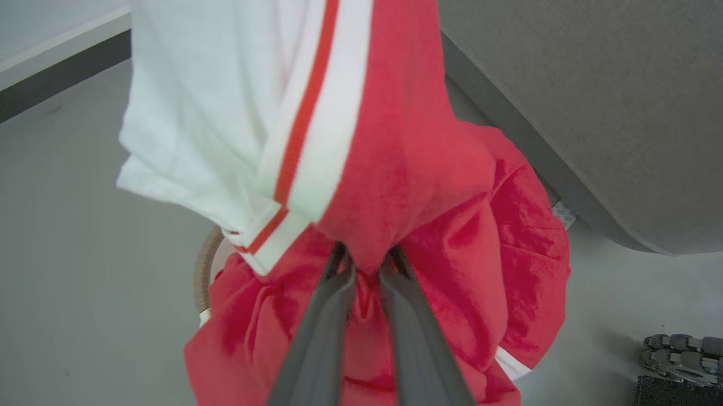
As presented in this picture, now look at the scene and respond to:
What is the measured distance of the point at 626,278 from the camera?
1.415 ft

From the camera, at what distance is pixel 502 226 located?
0.832ft

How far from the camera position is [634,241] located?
33.7 centimetres

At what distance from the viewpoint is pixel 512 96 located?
1.152 feet

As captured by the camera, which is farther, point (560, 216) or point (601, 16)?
point (560, 216)

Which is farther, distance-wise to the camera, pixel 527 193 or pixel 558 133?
pixel 558 133

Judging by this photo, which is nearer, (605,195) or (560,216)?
(605,195)

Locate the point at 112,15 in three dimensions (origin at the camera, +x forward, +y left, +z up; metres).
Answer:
(0.369, 0.362, 0.291)

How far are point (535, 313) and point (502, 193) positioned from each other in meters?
0.108

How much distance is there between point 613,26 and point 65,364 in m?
0.694

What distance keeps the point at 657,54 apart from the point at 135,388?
0.638 metres

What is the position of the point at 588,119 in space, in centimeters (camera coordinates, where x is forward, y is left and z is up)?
(29.1, -24.5, 10.6)

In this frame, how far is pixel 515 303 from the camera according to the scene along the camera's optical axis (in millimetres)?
230

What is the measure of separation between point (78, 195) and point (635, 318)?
33.77 inches

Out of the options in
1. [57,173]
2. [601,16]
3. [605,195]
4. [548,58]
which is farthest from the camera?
[57,173]

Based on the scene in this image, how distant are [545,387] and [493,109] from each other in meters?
0.407

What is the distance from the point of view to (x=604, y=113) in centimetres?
27.5

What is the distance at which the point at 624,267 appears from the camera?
0.436 metres

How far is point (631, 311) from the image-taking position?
416 mm

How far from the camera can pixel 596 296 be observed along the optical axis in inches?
16.49

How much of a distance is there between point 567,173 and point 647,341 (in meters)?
0.236

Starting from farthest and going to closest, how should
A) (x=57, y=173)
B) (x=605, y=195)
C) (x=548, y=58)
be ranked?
(x=57, y=173) → (x=605, y=195) → (x=548, y=58)

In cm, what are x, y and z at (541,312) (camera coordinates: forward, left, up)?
(22.0, -14.5, -7.9)
